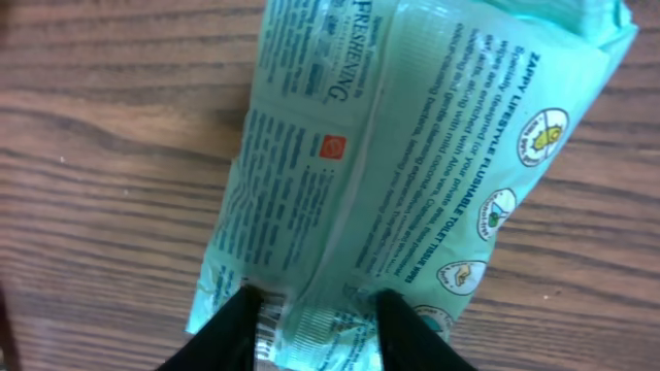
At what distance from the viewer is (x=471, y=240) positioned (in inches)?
2.99

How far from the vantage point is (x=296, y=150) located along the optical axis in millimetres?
75

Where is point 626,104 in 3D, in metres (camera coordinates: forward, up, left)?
(0.092, 0.022, -0.083)

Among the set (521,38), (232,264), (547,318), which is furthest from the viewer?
(547,318)

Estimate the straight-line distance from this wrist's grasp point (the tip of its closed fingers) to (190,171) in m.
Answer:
0.060

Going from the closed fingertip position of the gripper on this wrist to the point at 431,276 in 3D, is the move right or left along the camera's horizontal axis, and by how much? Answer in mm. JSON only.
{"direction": "right", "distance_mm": 25}

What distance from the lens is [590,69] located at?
0.067 meters

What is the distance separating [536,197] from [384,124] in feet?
0.199

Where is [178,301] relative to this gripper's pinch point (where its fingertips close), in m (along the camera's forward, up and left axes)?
(0.023, -0.007, 0.052)

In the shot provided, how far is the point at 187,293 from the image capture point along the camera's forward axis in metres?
0.117

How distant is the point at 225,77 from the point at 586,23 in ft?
0.294

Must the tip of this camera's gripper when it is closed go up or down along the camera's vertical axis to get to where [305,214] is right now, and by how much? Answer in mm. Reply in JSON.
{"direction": "up", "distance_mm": 28}

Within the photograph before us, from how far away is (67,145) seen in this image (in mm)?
109

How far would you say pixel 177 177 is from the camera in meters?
0.108

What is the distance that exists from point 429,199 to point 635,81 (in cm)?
7.2

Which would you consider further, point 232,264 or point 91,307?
point 91,307

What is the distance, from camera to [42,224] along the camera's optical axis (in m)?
0.116

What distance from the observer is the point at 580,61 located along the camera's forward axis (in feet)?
0.216

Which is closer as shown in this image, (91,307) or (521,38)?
(521,38)

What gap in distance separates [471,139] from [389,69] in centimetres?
2.2

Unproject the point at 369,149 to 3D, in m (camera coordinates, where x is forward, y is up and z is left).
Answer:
(0.073, 0.007, -0.009)

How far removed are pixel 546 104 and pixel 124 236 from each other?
128 millimetres

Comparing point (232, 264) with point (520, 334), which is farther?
point (520, 334)

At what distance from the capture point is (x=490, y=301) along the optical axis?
0.108m

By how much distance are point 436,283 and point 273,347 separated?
0.151ft

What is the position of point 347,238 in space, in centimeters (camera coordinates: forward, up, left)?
(7.8, -1.3, -0.5)

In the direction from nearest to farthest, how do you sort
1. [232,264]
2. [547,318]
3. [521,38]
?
[521,38], [232,264], [547,318]
